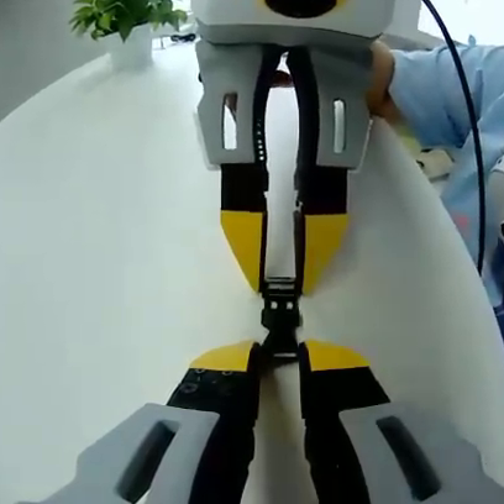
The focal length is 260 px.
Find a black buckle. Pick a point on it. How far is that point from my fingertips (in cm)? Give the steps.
Where the fingertips would meet: at (265, 322), depth ≈ 12.4 cm
Black buckle: at (282, 319), depth ≈ 13.8 cm
Ahead = object depth - fingertip depth = 13.8 - 12.4 = 1.4 cm
Right of the fingertips ≈ 0.9 cm
Down from the fingertips ≈ 0.3 cm
Total distance = √(ahead² + right² + down²) = √(1.4² + 0.9² + 0.3²) = 1.7 cm
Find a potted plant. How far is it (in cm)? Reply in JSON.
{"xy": [126, 25], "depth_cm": 46.1}
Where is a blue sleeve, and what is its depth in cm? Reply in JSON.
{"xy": [425, 90], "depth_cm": 25.0}
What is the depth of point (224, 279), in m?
0.160
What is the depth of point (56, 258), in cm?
16.1
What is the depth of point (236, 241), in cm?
13.8
